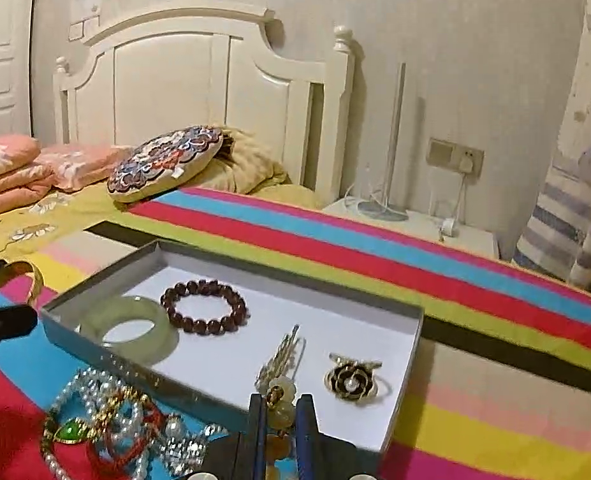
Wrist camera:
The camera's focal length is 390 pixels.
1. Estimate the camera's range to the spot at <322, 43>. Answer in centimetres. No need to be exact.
about 119cm
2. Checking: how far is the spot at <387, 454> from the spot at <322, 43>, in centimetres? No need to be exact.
about 126cm
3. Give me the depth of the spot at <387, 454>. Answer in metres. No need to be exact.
about 0.22m
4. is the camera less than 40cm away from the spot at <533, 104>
nope
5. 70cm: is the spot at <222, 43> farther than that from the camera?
yep
